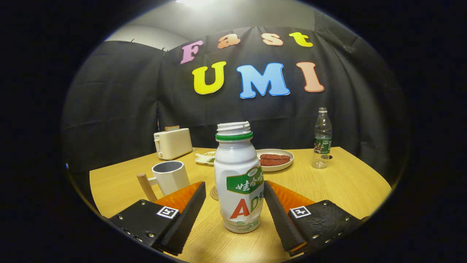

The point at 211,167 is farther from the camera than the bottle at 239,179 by 329 mm.
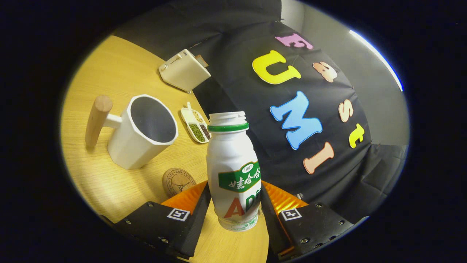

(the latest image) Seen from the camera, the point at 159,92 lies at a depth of 332 mm.
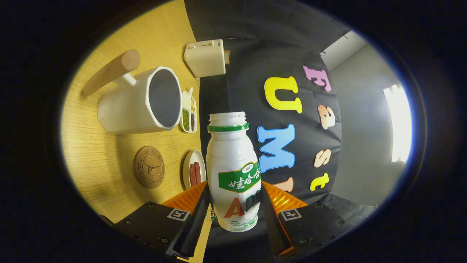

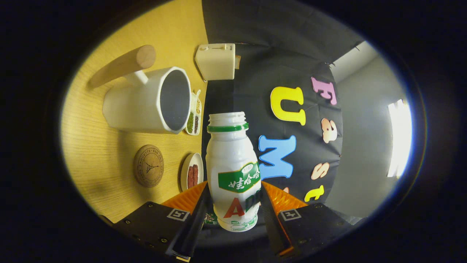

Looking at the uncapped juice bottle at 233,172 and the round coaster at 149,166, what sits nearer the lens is the uncapped juice bottle.
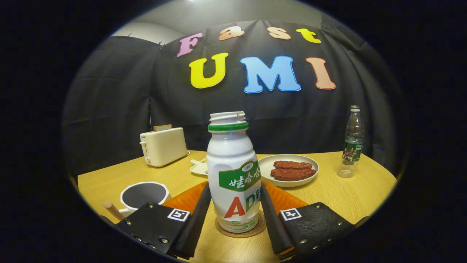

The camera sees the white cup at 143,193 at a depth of 134 mm.
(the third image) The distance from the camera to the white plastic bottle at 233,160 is 93 mm.
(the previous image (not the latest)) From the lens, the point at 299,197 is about 735 mm away.
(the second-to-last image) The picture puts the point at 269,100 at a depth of 706 mm.
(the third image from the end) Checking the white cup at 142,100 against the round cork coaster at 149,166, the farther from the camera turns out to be the round cork coaster.
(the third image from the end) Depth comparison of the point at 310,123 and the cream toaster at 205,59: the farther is the point at 310,123.
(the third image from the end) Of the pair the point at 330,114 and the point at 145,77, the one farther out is the point at 330,114.
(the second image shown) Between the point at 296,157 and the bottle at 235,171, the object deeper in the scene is the point at 296,157.
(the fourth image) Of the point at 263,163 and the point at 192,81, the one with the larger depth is the point at 263,163.
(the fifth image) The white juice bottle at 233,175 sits 97 mm from the camera.
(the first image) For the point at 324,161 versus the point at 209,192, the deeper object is the point at 324,161.
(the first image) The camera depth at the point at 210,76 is 761 mm.
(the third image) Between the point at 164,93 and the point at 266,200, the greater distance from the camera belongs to the point at 164,93.
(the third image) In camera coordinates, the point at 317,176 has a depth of 759 mm.
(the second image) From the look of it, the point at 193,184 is 234 mm from the camera.
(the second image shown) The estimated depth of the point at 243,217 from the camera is 105 mm.
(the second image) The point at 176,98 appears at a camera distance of 430 mm.
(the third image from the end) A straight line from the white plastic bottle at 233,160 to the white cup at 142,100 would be 104 mm long.
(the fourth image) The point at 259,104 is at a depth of 704 mm.
